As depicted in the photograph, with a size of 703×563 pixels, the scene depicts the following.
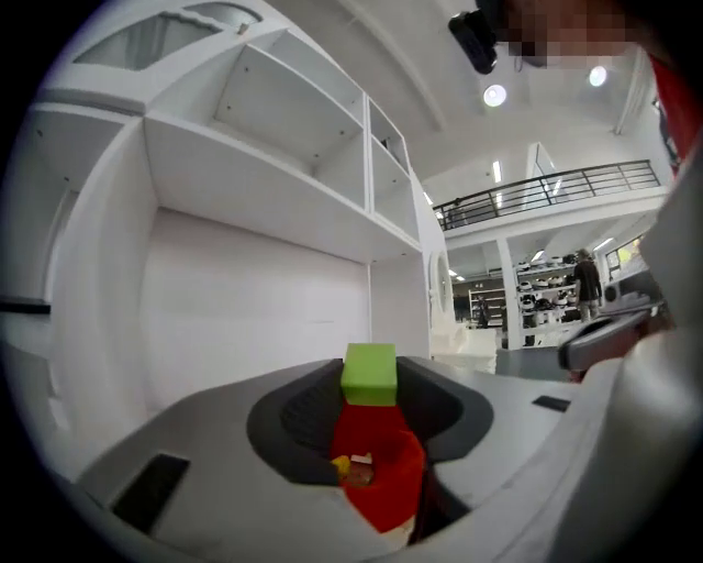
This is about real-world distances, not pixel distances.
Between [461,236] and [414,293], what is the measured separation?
2971mm

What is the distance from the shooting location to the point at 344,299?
20.42 inches

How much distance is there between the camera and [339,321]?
49.4cm

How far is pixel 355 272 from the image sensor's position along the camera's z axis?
22.56 inches

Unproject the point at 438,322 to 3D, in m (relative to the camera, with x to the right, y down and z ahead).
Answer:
(0.578, 0.283, 1.078)

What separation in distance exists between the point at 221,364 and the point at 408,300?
1.733 ft

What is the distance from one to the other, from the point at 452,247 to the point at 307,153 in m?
3.129

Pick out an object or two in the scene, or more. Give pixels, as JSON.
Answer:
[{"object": "green block", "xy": [370, 375]}, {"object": "red container", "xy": [385, 485]}, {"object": "yellow block", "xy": [343, 467]}]

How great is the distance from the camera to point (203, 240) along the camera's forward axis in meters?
0.257

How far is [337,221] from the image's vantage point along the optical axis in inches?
12.27

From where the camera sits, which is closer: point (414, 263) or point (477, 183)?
point (414, 263)

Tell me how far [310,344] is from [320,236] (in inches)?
10.82

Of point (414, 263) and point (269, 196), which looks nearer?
point (269, 196)

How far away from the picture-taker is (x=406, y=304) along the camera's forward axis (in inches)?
21.04

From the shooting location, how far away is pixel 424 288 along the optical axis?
50.6cm

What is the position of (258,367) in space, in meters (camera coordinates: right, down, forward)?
(-0.212, 0.186, 0.306)

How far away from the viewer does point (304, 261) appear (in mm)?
434

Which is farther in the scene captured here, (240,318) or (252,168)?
(240,318)
